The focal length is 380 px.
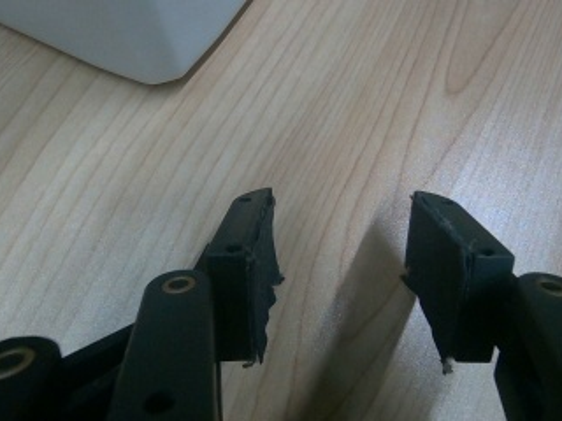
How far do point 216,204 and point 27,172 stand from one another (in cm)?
5.8

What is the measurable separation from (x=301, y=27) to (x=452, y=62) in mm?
56

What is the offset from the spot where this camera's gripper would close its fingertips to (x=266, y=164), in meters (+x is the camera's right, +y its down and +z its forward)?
(-0.022, -0.022, 0.007)

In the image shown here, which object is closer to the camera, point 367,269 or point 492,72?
point 367,269

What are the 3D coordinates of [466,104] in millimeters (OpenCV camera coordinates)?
(64, -36, 126)

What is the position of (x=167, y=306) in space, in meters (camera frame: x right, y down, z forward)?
(-0.019, 0.016, 0.065)

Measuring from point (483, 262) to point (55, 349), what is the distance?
7.1 centimetres

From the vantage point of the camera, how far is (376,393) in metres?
0.097

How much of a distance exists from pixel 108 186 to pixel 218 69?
53 millimetres

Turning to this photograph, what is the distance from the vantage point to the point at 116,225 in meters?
0.114

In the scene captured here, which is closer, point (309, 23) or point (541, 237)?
point (541, 237)

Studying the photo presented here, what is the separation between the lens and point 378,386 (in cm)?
9.8

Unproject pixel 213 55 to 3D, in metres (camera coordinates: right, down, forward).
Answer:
(-0.023, -0.054, 0.134)

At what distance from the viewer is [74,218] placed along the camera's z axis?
0.115m

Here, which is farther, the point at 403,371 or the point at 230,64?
the point at 230,64

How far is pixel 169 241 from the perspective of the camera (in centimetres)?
11.2

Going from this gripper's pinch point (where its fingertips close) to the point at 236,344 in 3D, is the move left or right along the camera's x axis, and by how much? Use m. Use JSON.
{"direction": "left", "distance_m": 0.026}

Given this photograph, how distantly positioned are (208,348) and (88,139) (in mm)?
94

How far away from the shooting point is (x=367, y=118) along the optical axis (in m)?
0.125

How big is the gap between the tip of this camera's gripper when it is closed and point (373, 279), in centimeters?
1.6

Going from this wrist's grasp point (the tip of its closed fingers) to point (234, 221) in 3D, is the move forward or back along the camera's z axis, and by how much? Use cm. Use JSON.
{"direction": "back", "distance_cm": 3.0}

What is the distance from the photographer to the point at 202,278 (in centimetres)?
7.1

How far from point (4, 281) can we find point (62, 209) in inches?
0.94

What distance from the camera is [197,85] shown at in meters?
0.130

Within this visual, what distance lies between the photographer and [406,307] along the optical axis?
104mm
